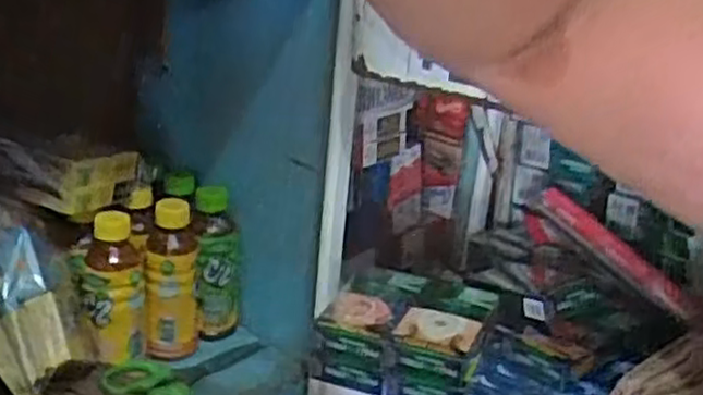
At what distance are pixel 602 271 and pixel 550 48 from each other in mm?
522

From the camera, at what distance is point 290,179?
0.78 m

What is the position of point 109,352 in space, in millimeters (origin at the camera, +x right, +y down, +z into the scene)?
(-216, 138, 754)

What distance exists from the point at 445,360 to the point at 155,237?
327mm

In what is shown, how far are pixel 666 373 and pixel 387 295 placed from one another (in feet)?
0.67

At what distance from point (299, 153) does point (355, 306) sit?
182 mm

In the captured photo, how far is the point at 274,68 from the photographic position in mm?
696

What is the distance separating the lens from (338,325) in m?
0.61

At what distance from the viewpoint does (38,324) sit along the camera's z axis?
0.67 meters

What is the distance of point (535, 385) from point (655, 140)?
1.381ft

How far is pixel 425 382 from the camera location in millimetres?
586

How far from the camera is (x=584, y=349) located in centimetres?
63.8

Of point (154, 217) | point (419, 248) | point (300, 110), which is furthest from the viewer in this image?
point (419, 248)

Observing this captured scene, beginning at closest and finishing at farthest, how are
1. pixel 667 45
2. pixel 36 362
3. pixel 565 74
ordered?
pixel 667 45, pixel 565 74, pixel 36 362

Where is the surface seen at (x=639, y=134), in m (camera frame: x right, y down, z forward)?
(0.082, -0.018, 0.243)

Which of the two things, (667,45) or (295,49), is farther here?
(295,49)

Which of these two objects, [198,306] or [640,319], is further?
[198,306]

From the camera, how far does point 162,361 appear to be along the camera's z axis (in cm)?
80.7

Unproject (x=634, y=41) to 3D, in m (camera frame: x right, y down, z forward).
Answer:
(0.079, -0.044, 0.238)

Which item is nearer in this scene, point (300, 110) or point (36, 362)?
point (36, 362)

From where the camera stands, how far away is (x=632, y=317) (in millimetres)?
688

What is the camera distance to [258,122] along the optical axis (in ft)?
2.48

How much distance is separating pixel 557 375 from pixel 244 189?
1.103 feet
